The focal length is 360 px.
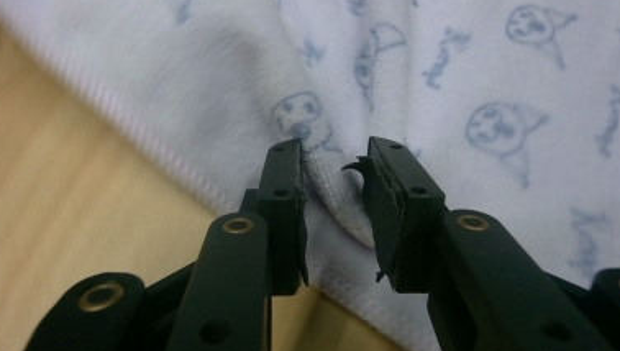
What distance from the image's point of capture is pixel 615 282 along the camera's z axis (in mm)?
63

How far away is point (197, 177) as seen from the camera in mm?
100

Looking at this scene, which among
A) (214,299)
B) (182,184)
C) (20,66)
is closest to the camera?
(214,299)

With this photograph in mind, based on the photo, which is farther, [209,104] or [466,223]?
[209,104]

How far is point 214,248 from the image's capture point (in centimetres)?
6.8

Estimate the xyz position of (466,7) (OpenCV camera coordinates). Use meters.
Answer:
(0.070, -0.075, 0.158)

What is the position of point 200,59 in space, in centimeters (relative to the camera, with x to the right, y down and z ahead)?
(-3.6, -3.8, 11.8)

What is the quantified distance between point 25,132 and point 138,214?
50mm

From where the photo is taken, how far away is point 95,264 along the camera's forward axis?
109mm

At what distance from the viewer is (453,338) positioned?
0.071m

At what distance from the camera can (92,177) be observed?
0.389 feet

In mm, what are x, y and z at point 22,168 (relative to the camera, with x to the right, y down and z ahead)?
(-95, -2, 116)

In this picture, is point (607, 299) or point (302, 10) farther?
point (302, 10)

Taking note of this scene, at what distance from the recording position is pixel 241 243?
0.070 meters

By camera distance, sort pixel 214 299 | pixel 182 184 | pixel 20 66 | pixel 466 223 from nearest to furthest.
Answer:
pixel 214 299
pixel 466 223
pixel 182 184
pixel 20 66

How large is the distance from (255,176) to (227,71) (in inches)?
1.52

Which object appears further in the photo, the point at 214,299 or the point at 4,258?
the point at 4,258

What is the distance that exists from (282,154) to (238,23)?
5.5 cm

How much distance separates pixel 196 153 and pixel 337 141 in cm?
4.3

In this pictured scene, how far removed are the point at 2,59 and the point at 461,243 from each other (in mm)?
166

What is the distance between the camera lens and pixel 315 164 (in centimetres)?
10.6

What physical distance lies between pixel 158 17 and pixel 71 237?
7.9cm

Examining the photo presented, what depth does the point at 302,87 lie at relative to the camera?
0.115 m
